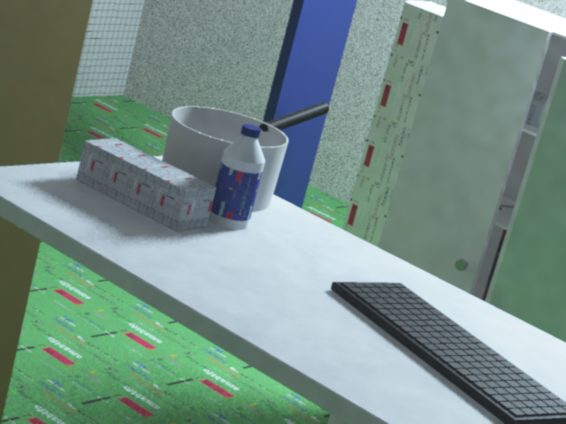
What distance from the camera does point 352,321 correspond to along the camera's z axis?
90.84 inches

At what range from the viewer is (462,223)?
3574mm

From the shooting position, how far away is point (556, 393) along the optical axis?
2238 millimetres

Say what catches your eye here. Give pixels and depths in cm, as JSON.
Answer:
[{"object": "bottle", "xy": [238, 180], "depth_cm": 253.9}]

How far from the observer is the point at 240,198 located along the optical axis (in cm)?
254.8

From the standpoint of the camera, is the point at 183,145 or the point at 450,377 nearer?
the point at 450,377

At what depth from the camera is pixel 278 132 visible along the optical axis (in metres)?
2.757

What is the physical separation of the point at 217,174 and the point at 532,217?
90.0cm

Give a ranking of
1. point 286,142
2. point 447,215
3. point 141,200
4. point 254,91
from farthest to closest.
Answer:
point 254,91, point 447,215, point 286,142, point 141,200

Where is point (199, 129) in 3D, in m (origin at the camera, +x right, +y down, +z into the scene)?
(-0.144, -0.142, 2.789)

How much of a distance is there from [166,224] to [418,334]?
45.7 centimetres

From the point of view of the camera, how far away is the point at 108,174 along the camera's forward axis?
255.8 cm

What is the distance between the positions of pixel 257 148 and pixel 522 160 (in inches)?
51.87

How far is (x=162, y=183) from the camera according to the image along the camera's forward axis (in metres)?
2.492

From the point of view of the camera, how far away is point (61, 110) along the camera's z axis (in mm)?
3117

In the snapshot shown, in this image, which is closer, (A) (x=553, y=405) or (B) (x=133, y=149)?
(A) (x=553, y=405)

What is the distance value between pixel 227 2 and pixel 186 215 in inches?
143.04

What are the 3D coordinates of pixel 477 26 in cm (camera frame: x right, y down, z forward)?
(42.1, -40.3, 351.0)
